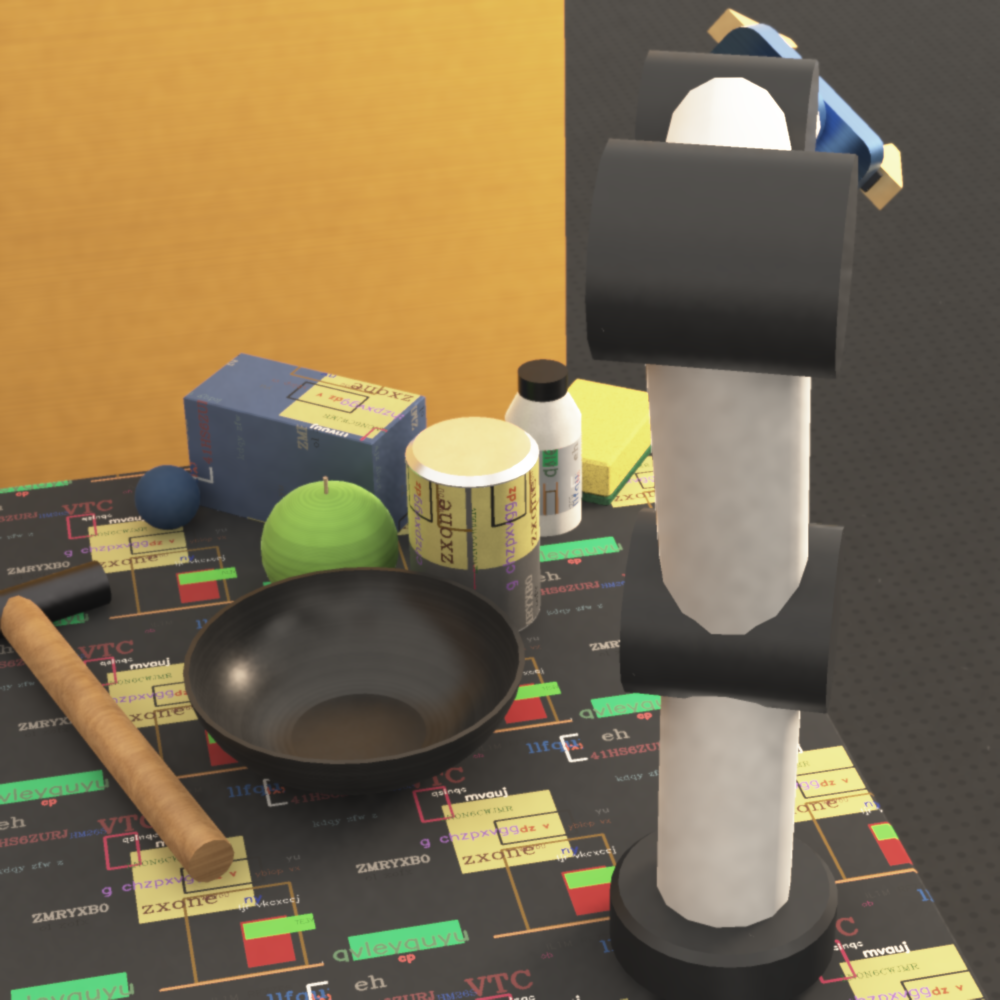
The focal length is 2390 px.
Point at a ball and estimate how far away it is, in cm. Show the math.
Pixel: (167, 497)
Edges: (134, 497), (199, 497)
Apparent span = 199 - 134 = 65 px
Physical span ≈ 3.9 cm
Depth = focal length × physical span / apparent span = 2390 × 3.9 / 65 = 143.4 cm
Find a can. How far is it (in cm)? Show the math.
Pixel: (477, 510)
Edges: (471, 417), (474, 589)
Apparent span = √((474 - 471)² + (589 - 417)²) = 172 px
Physical span ≈ 9.8 cm
Depth = focal length × physical span / apparent span = 2390 × 9.8 / 172 = 136.2 cm
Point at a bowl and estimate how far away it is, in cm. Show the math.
Pixel: (354, 678)
Edges: (184, 681), (520, 681)
Apparent span = 520 - 184 = 336 px
Physical span ≈ 17.5 cm
Depth = focal length × physical span / apparent span = 2390 × 17.5 / 336 = 124.5 cm
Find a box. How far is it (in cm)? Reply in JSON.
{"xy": [296, 436], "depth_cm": 142.0}
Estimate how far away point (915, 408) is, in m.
3.457
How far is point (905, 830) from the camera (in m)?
2.640
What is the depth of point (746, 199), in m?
0.825
